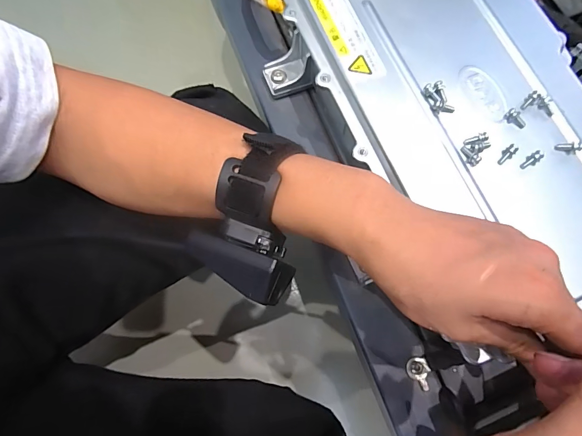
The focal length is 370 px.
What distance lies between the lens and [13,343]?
1.156 feet

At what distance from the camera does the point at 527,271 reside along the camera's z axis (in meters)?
0.157

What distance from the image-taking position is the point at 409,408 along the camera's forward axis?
11.33 inches

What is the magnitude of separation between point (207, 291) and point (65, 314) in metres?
0.286

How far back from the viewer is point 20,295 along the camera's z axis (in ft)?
1.117

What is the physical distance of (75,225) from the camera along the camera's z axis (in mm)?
308

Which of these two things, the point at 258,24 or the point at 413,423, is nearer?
the point at 413,423

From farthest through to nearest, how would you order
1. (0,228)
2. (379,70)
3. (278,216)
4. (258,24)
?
(258,24), (0,228), (379,70), (278,216)

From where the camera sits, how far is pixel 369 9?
11.67 inches

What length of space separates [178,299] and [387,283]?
51.7 centimetres

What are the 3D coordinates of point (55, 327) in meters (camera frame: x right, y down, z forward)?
(-0.222, 0.104, 0.366)

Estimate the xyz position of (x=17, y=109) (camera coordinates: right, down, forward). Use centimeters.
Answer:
(-15.5, -6.2, 22.1)

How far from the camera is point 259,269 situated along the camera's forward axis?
0.225 metres

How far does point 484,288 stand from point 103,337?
24.51 inches

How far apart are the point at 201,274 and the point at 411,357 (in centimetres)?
42.7

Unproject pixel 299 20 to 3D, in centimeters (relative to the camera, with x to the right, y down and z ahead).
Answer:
(0.8, -16.6, 30.8)

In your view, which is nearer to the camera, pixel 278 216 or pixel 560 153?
pixel 278 216

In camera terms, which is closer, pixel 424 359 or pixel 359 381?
pixel 424 359

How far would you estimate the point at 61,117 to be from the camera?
240mm

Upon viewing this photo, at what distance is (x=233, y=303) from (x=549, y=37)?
55.1 cm

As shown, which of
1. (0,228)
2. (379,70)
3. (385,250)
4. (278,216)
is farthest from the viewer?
(0,228)

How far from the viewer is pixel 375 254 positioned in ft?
0.615

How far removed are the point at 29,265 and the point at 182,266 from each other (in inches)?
4.82
